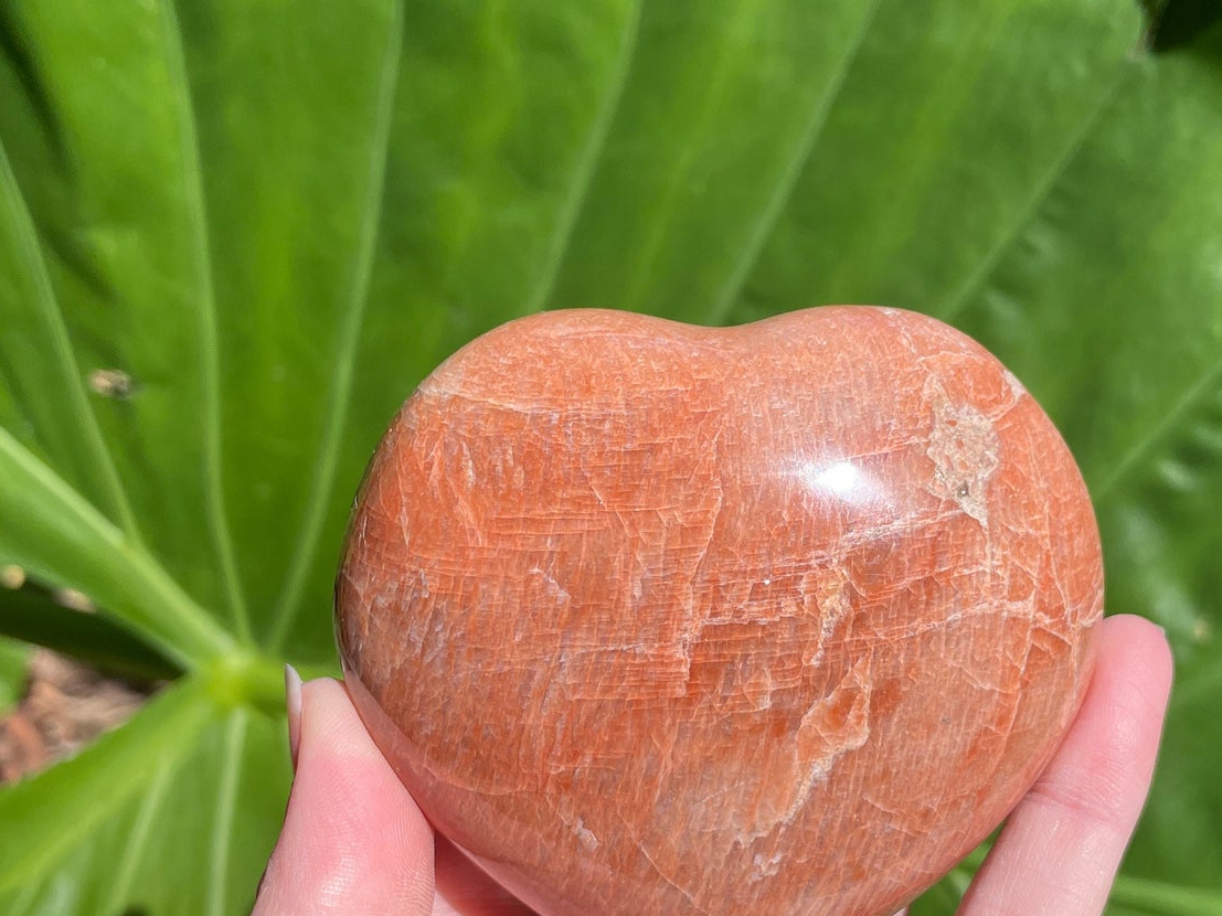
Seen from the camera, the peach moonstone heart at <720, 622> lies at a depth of 0.205 m.
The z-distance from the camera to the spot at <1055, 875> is 0.222 m.
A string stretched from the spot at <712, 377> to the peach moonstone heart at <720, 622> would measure 0.029 m.
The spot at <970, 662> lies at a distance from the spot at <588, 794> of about 0.047 m.
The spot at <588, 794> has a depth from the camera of 0.207 m.
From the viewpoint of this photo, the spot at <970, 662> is 0.209 m away.
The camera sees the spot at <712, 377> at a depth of 0.211 m.
